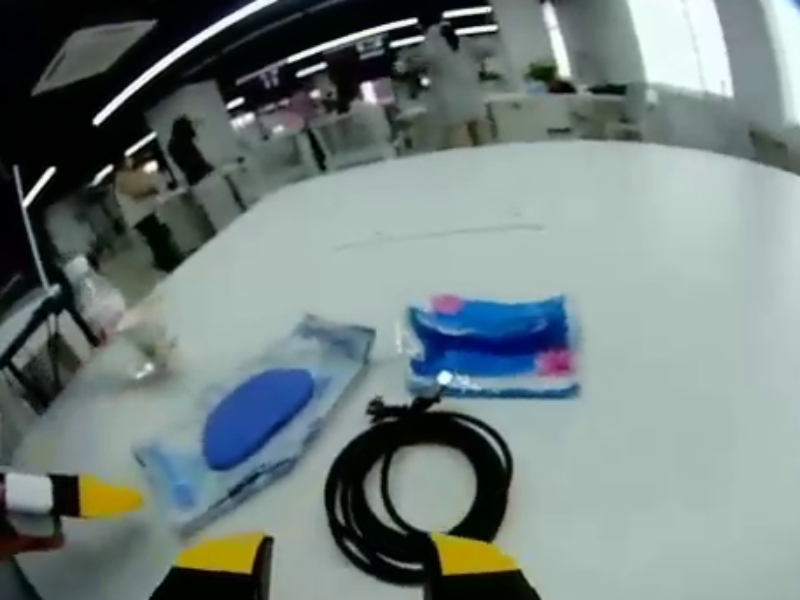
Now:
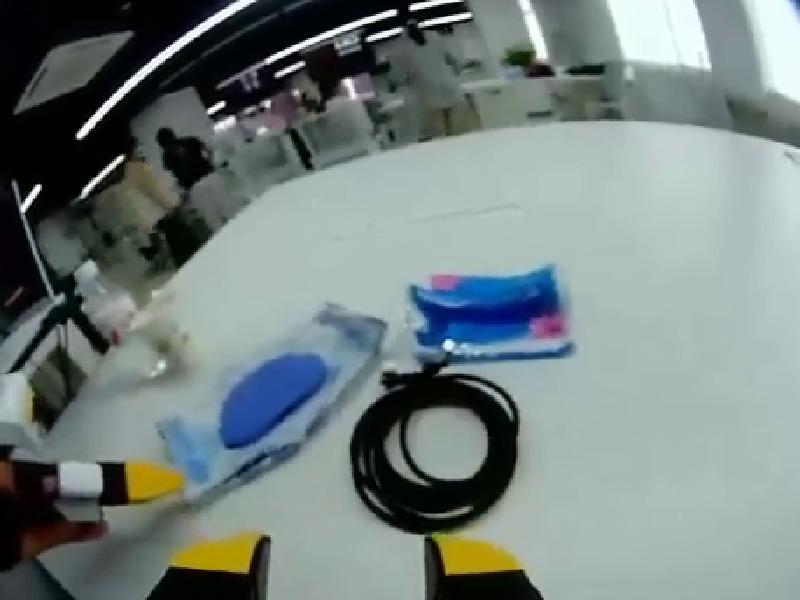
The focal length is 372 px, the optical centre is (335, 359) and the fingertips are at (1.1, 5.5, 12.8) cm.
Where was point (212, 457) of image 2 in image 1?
[196, 478]
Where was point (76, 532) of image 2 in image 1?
[30, 544]
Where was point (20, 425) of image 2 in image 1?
out of view
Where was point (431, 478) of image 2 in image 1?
[409, 526]
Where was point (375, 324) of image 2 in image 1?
[365, 333]
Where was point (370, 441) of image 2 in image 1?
[349, 479]
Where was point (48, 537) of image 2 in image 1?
[5, 546]
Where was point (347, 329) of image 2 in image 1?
[336, 340]
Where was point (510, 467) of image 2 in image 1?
[499, 517]
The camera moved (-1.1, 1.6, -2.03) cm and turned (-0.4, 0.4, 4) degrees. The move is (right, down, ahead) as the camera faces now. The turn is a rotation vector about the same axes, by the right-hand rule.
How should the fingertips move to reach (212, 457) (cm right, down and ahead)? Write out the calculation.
Match in image 1: (196, 478)
Lens distortion: too large to triangulate
Estimated depth ≈ 28.6 cm
Right of the camera ≈ -10.1 cm
Down from the camera ≈ 8.0 cm
From the fingertips = (right, down, depth) - fingertips = (-10.1, 8.0, 28.6) - (1.1, 5.5, 12.8) = (-11.2, 2.5, 15.8) cm
Between the fingers? no
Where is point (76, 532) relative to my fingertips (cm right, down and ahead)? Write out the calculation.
Match in image 1: (30, 544)
Lens distortion: too large to triangulate
Estimated depth ≈ 20.1 cm
Right of the camera ≈ -19.0 cm
Down from the camera ≈ 12.7 cm
From the fingertips = (right, down, depth) - fingertips = (-19.0, 12.7, 20.1) - (1.1, 5.5, 12.8) = (-20.1, 7.2, 7.3) cm
Between the fingers? no
